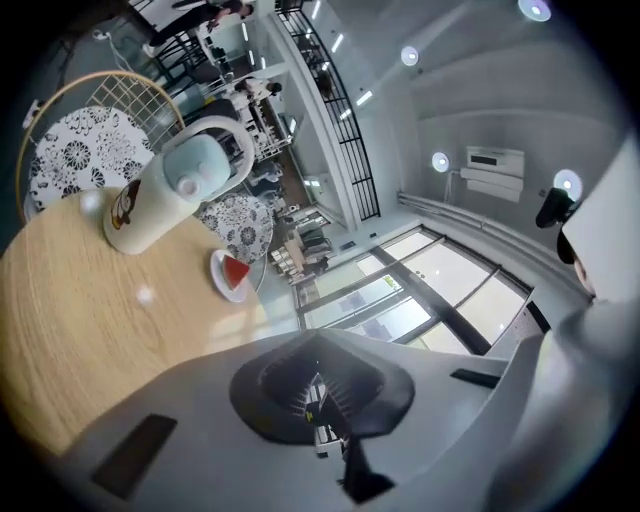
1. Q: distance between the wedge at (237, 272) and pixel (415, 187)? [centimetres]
565.5cm
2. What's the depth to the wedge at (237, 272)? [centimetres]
35.3cm
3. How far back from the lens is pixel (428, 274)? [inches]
112.0in
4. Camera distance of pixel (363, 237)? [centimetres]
417.8cm
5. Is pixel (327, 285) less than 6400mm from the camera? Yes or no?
yes
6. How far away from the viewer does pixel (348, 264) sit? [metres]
3.923m
